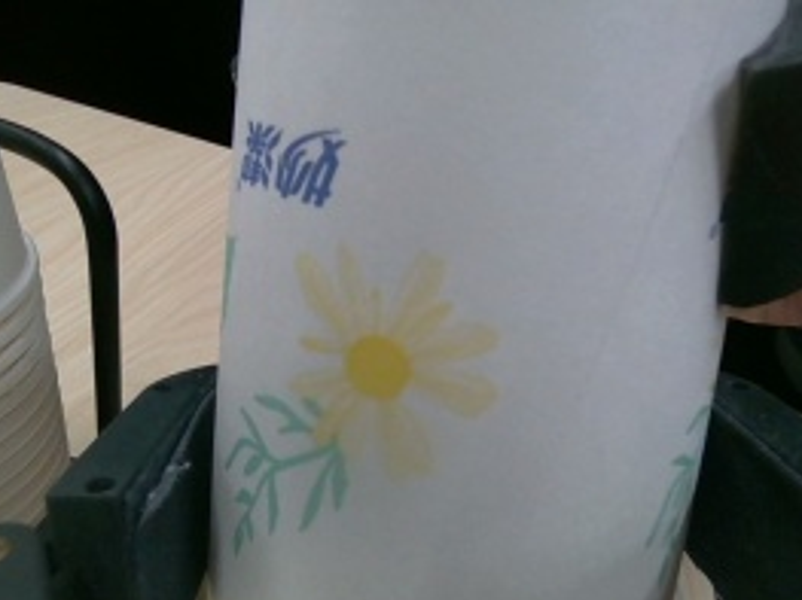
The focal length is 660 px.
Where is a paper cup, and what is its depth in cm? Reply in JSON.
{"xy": [474, 330], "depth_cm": 5.5}
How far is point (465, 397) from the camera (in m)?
0.06
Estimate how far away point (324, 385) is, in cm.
6.1
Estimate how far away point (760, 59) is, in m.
0.05
